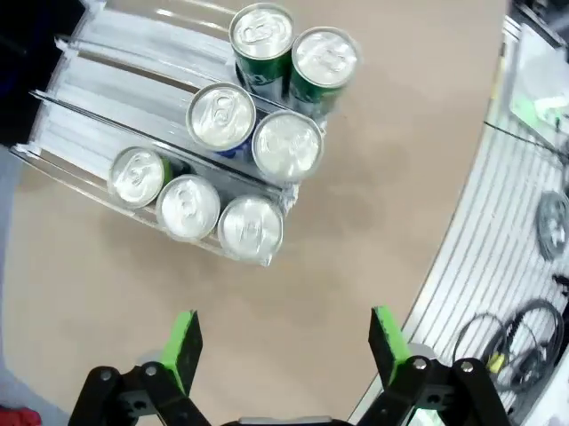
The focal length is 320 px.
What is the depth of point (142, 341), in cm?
38.6
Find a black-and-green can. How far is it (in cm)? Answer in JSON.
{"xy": [261, 33], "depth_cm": 21.7}
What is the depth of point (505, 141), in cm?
50.9
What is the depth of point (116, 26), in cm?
33.4
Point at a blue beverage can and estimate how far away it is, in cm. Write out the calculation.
Pixel: (222, 113)
Endpoints: (205, 149), (237, 86)
Apparent size = sqrt((237 - 205)^2 + (149 - 86)^2) = 71 px
Actual size: about 5.2 cm
Distance = focal length * actual size / apparent size = 320 * 5.2 / 71 = 23.4 cm
